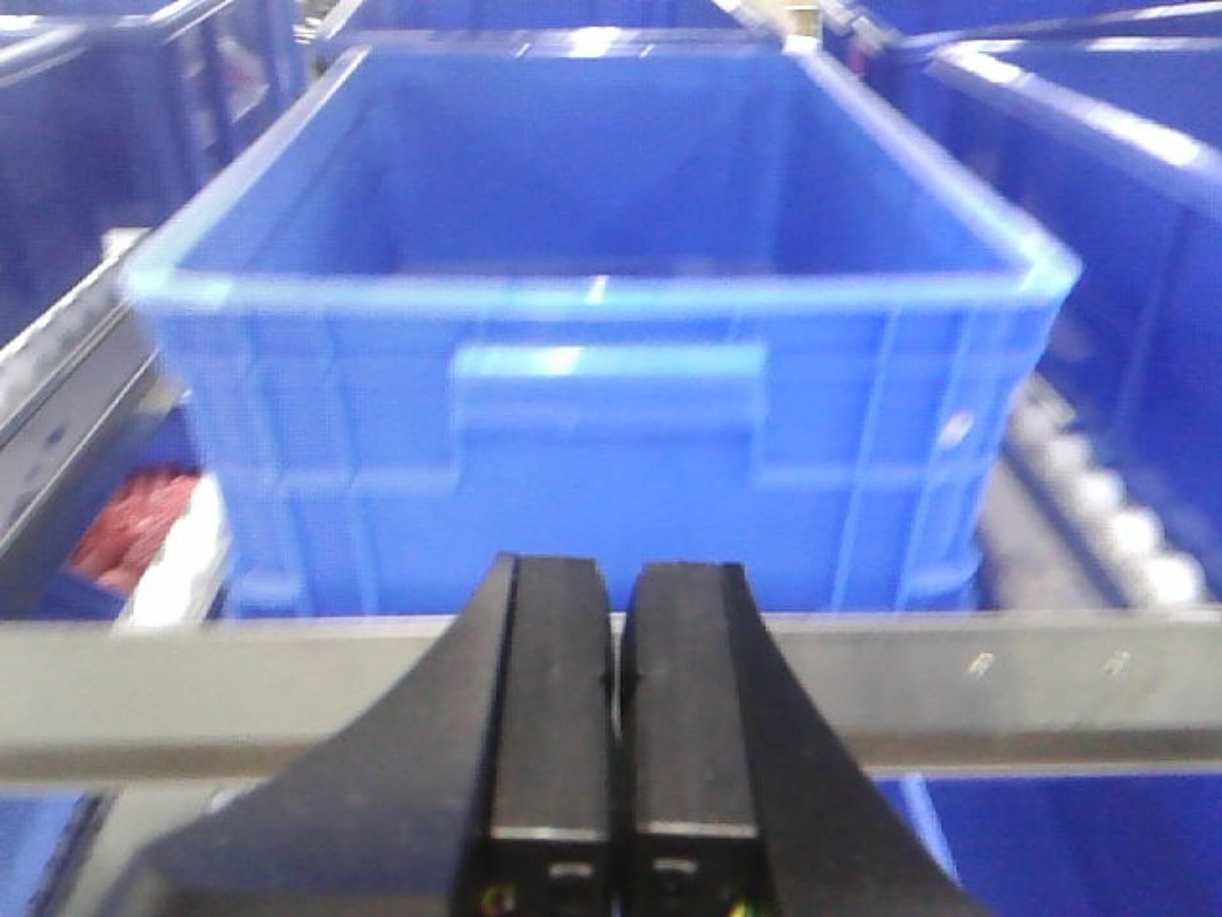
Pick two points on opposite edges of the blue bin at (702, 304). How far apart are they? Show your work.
Physical span ≈ 30.5 cm
Opposite edges: (136, 310), (1064, 301)
Span in pixels = √((1064 - 136)² + (310 - 301)²) = 928 px
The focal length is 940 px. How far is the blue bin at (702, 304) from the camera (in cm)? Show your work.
Depth = focal length · physical span / span in pixels = 940 · 30.5 / 928 = 30.9 cm
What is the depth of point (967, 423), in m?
0.35
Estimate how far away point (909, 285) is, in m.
0.31
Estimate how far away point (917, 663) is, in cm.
37.6
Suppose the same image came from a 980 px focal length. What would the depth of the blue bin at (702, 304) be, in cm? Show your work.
Depth = focal length · physical span / span in pixels = 980 · 30.5 / 928 = 32.2 cm
